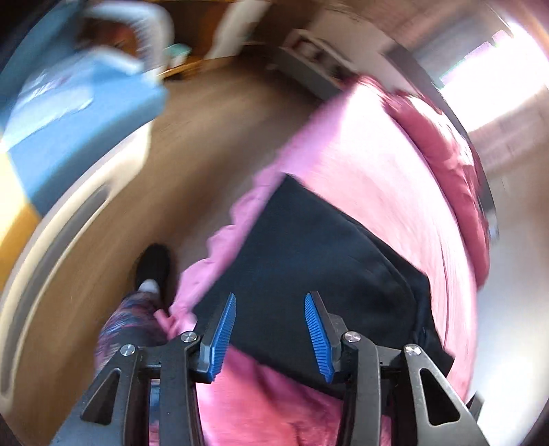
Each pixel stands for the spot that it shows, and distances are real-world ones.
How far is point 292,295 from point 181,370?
0.16m

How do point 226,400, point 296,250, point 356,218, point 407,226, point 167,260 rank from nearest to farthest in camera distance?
point 226,400
point 296,250
point 356,218
point 407,226
point 167,260

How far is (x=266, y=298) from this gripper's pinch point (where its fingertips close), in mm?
70

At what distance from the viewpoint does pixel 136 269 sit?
1.674 feet

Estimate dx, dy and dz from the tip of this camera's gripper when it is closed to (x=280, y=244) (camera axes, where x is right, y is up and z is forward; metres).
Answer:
(0.011, 0.029, 0.096)

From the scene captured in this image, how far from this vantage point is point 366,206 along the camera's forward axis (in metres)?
0.34

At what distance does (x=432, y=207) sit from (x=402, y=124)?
1.581ft

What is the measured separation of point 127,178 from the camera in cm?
44.6

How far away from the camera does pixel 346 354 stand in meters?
0.07

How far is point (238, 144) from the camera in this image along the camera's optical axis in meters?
0.83

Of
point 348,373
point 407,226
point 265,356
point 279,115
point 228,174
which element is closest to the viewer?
point 348,373

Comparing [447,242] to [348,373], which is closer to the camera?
[348,373]

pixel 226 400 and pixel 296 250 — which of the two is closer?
pixel 226 400

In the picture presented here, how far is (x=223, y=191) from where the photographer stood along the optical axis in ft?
2.38

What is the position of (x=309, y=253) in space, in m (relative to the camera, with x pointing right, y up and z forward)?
(0.043, -0.015, 0.231)

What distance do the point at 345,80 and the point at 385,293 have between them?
5.011 feet

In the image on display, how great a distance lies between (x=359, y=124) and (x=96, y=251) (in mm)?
823

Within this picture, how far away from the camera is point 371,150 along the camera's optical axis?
0.44 metres

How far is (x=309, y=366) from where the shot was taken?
0.18m

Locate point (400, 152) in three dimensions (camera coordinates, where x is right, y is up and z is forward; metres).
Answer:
(0.451, 0.302, 0.585)

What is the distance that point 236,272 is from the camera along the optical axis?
20.4cm

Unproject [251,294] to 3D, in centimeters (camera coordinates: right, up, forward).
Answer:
(-1.8, -5.2, 19.5)

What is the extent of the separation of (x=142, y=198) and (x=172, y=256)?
0.21 m

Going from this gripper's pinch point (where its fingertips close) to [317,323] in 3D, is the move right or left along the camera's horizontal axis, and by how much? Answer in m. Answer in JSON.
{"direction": "right", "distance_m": 0.023}

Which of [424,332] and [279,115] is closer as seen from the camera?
[424,332]

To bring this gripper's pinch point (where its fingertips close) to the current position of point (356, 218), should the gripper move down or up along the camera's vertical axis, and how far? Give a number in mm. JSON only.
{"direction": "up", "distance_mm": 68}

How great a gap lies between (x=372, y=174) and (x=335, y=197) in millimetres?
163
